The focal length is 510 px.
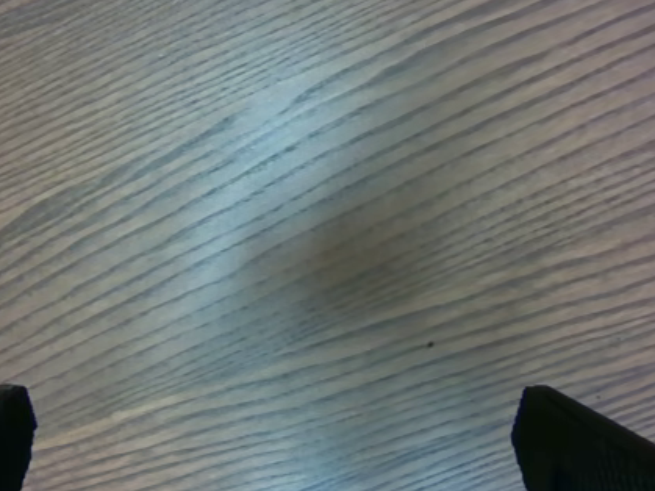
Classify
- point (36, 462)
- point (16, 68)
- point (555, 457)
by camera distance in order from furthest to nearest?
point (36, 462)
point (16, 68)
point (555, 457)

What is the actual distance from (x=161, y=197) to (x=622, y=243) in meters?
0.224

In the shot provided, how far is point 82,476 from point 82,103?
0.659 ft

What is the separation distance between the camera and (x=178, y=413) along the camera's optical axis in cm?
26.4

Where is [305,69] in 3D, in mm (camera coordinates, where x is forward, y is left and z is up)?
(243, 11, 85)

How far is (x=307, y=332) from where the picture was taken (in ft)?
0.852

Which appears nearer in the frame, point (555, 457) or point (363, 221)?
point (555, 457)

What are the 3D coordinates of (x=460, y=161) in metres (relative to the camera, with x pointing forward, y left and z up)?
(0.251, -0.063, 0.040)

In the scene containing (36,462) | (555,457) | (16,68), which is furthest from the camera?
(36,462)

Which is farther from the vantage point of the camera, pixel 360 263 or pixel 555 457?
pixel 360 263

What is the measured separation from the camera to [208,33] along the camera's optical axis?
23.9cm

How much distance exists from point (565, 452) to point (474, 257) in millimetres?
177

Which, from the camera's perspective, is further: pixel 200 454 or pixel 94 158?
pixel 200 454

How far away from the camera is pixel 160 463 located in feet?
0.877

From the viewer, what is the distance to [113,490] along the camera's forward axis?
0.269 m

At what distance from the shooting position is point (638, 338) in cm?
26.4

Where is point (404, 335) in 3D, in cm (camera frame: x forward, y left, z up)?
(26.1, -3.7, -4.5)

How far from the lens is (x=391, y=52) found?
243 mm

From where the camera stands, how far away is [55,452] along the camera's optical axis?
26.5 centimetres

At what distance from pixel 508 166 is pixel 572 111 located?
0.124 feet

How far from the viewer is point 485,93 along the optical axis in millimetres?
247

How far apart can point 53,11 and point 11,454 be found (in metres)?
0.232

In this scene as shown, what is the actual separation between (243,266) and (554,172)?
0.156m
